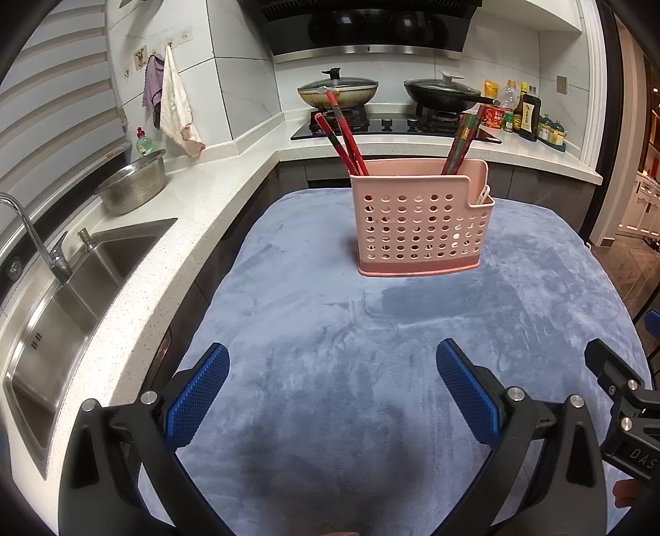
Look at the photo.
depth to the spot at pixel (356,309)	30 centimetres
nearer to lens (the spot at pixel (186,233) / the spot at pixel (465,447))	the spot at pixel (465,447)
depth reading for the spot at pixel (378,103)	104 centimetres
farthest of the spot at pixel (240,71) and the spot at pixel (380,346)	the spot at pixel (240,71)
